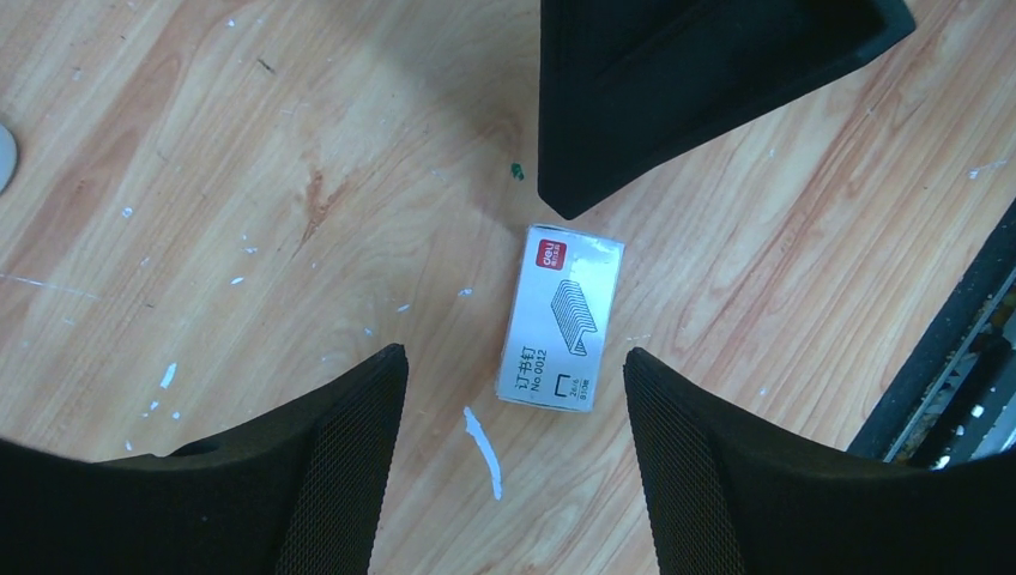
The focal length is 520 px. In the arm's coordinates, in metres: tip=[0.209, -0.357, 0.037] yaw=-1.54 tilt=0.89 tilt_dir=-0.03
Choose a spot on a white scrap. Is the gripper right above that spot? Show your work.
White scrap: at (475, 428)
Going straight down, the gripper lands at: (513, 353)
Offset right in the image ≈ -0.011 m
Offset up in the image ≈ -0.027 m
Image right, in the arm's axes = (cos(yaw), sin(yaw)) = (cos(-1.54), sin(-1.54)) = (0.031, -1.000)
Image up, in the arm's axes = (-sin(yaw), cos(yaw)) = (1.000, 0.031)
Move = offset right × image right + offset up × image up = -0.011 × (0.031, -1.000) + (-0.027) × (1.000, 0.031) = (-0.027, 0.010) m
Goal = tip + move = (0.209, -0.357) + (-0.027, 0.010) = (0.182, -0.347) m
Distance to move = √((-0.027)² + 0.010²) = 0.029 m
Lined up (within 0.02 m)? 0.029 ≥ 0.02, so no
